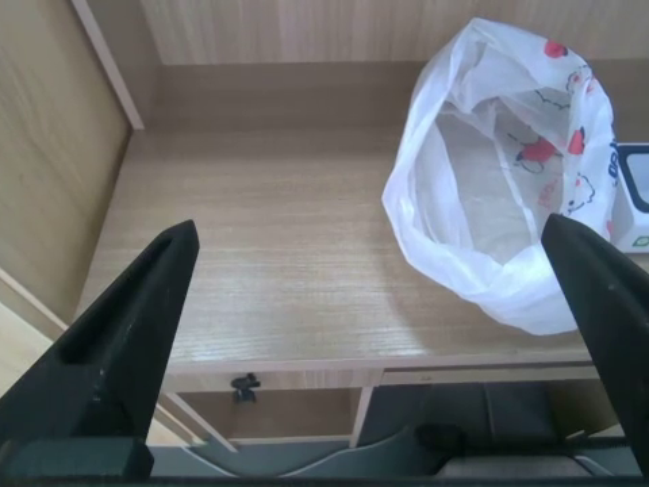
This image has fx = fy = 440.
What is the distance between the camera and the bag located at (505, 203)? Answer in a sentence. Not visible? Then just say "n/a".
The bag located at (505, 203) sits about 53.3 cm away.
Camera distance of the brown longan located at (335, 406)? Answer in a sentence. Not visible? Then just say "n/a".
n/a
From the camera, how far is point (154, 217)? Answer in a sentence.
It's roughly 51.6 cm from the lens.
